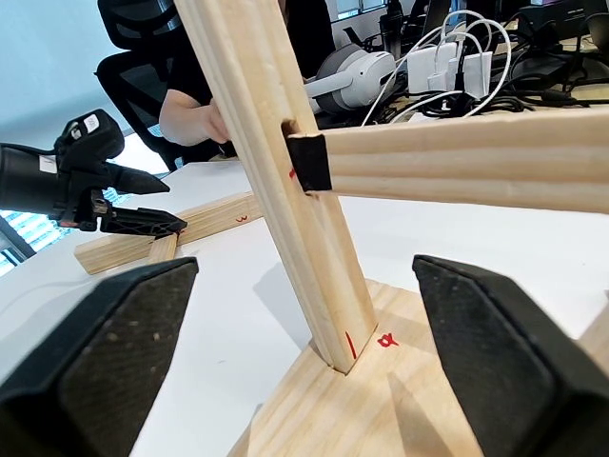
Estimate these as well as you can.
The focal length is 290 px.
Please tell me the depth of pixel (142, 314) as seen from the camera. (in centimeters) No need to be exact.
7 cm
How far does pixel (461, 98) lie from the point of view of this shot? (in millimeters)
414 mm
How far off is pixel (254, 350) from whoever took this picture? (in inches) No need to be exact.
8 in
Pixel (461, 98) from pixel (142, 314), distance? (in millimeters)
490 mm
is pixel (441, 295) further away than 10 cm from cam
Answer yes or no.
no
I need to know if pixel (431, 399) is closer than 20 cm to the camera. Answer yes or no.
yes
